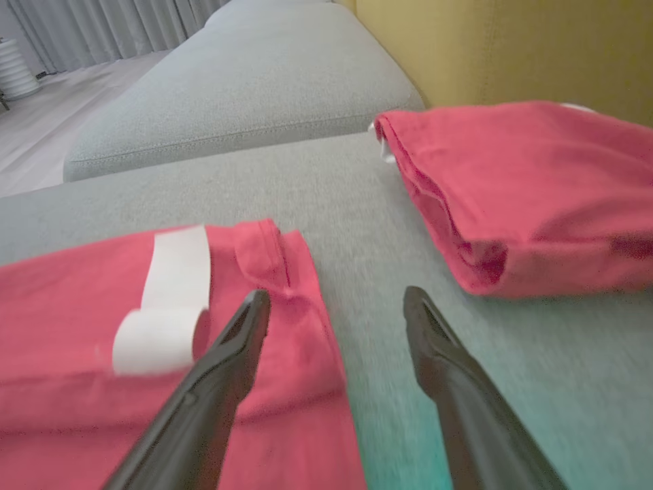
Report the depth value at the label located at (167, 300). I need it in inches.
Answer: 5.0
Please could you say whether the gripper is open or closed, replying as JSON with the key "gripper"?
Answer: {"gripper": "open"}
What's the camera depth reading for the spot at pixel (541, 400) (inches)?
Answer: 4.3
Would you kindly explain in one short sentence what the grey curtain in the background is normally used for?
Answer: It is normally used to cover a window and block light or give privacy.
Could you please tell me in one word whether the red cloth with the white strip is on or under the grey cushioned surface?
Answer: On
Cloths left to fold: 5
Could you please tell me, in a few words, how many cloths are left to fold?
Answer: 5 cloths
